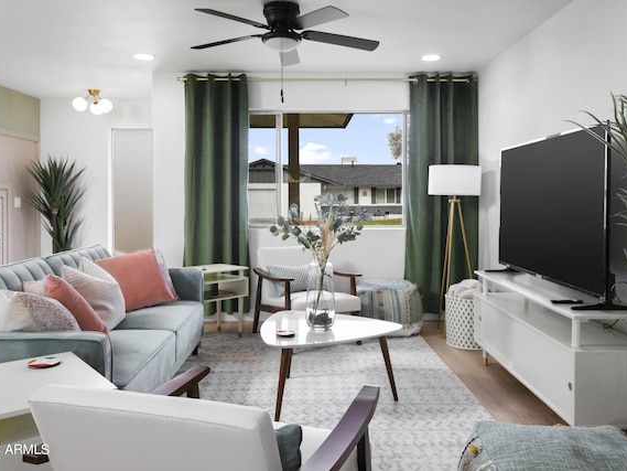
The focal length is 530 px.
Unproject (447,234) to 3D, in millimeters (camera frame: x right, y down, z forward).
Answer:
(1346, -11, 5329)

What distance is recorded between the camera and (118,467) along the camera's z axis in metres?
1.25

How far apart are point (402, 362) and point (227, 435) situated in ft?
10.4

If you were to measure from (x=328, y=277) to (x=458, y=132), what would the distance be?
280 cm

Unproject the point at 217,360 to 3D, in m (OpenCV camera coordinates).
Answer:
(-0.75, 0.98, 4.21)

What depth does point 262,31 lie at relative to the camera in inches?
162

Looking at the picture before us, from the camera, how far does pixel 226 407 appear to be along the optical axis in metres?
1.13

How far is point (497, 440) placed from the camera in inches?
67.8

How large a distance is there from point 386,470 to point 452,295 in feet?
8.12

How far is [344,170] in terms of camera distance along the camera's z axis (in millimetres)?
5647

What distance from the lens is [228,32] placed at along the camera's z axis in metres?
4.15

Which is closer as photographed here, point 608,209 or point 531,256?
point 608,209

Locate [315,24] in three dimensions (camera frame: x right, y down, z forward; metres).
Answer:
(0.01, -1.32, 3.35)

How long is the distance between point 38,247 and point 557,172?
6.14 meters

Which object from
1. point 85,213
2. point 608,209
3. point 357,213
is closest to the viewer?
point 608,209

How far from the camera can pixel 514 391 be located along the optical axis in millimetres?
3489

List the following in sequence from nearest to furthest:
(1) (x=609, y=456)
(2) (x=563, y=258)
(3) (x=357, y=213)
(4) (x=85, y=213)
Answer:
(1) (x=609, y=456) < (2) (x=563, y=258) < (3) (x=357, y=213) < (4) (x=85, y=213)

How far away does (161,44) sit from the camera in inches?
175

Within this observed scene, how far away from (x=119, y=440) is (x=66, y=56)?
4.50 m

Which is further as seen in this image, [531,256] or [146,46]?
[146,46]

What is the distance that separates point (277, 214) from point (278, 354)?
1758 millimetres

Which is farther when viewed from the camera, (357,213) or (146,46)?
(357,213)

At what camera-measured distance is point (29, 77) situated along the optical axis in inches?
219
